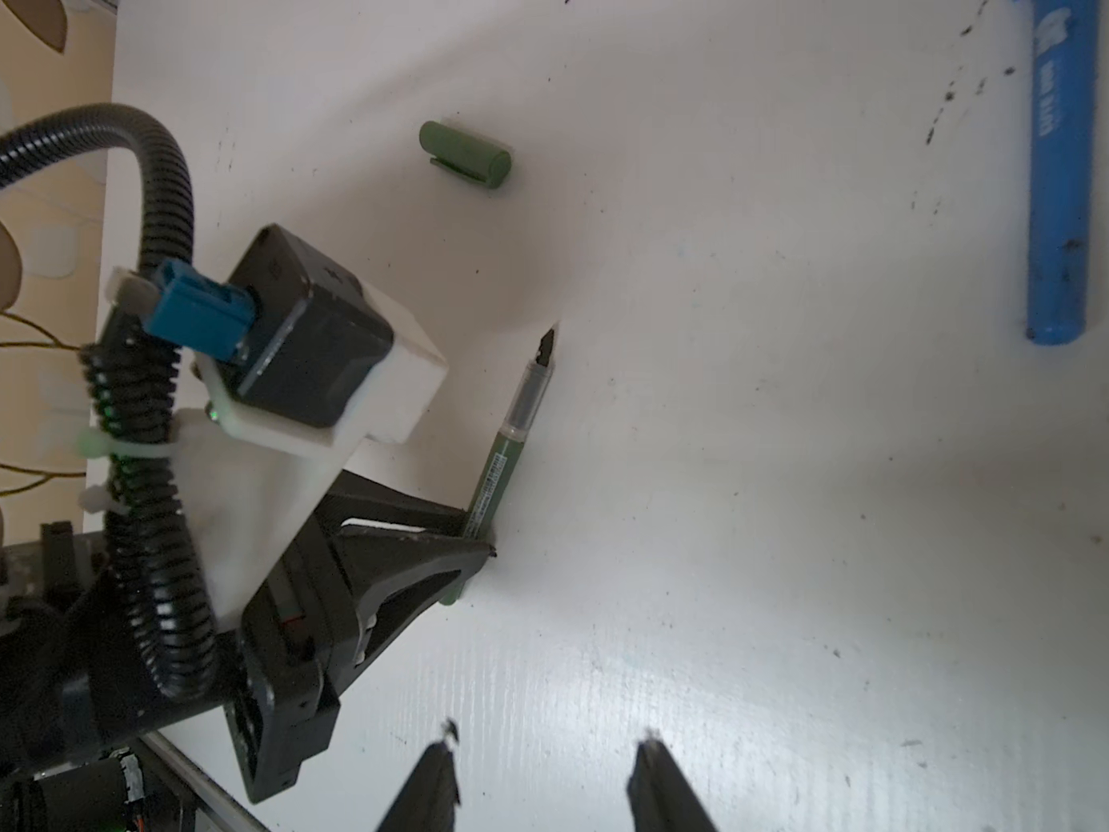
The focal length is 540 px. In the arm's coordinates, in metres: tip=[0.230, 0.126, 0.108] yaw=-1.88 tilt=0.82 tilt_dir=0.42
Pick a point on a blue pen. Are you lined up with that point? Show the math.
Blue pen: pixel (1060, 182)
Where the gripper would land if lowered vertically: (537, 773)
Offset right in the image ≈ 0.091 m
Offset up in the image ≈ 0.116 m
Image right, in the arm's axes = (cos(yaw), sin(yaw)) = (cos(-1.88), sin(-1.88)) = (-0.304, -0.953)
Image up, in the arm's axes = (-sin(yaw), cos(yaw)) = (0.953, -0.304)
Move = offset right × image right + offset up × image up = 0.091 × (-0.304, -0.953) + 0.116 × (0.953, -0.304) = (0.083, -0.122) m
New position = tip + move = (0.230, 0.126) + (0.083, -0.122) = (0.313, 0.004) m
Distance to move = √(0.083² + (-0.122)²) = 0.148 m
Lined up (within 0.02 m)? 0.148 ≥ 0.02, so no
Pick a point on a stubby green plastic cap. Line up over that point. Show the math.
Stubby green plastic cap: pixel (473, 158)
Where the gripper would land if lowered vertically: (537, 773)
Offset right in the image ≈ -0.096 m
Offset up in the image ≈ 0.195 m
Image right, in the arm's axes = (cos(yaw), sin(yaw)) = (cos(-1.88), sin(-1.88)) = (-0.304, -0.953)
Image up, in the arm's axes = (-sin(yaw), cos(yaw)) = (0.953, -0.304)
Move = offset right × image right + offset up × image up = -0.096 × (-0.304, -0.953) + 0.195 × (0.953, -0.304) = (0.215, 0.032) m
New position = tip + move = (0.230, 0.126) + (0.215, 0.032) = (0.445, 0.158) m
Distance to move = √(0.215² + 0.032²) = 0.217 m
Lined up before the move (within 0.02 m)? 0.217 ≥ 0.02, so no
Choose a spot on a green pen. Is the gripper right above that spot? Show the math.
Green pen: pixel (537, 374)
Where the gripper would land if lowered vertically: (537, 773)
Offset right in the image ≈ -0.069 m
Offset up in the image ≈ 0.100 m
Image right, in the arm's axes = (cos(yaw), sin(yaw)) = (cos(-1.88), sin(-1.88)) = (-0.304, -0.953)
Image up, in the arm's axes = (-sin(yaw), cos(yaw)) = (0.953, -0.304)
Move = offset right × image right + offset up × image up = -0.069 × (-0.304, -0.953) + 0.100 × (0.953, -0.304) = (0.116, 0.035) m
New position = tip + move = (0.230, 0.126) + (0.116, 0.035) = (0.346, 0.161) m
Distance to move = √(0.116² + 0.035²) = 0.121 m
Lined up (within 0.02 m)? 0.121 ≥ 0.02, so no
